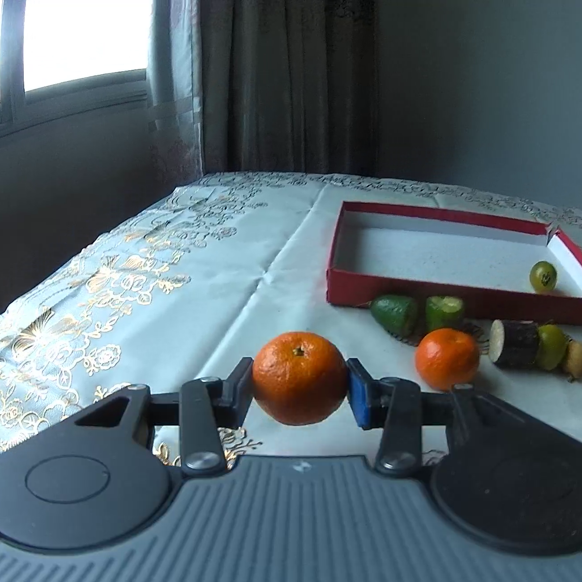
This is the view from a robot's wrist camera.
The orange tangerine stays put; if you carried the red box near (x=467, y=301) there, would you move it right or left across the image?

left

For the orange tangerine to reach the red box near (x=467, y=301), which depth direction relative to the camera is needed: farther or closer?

farther

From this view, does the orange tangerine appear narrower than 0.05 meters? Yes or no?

yes

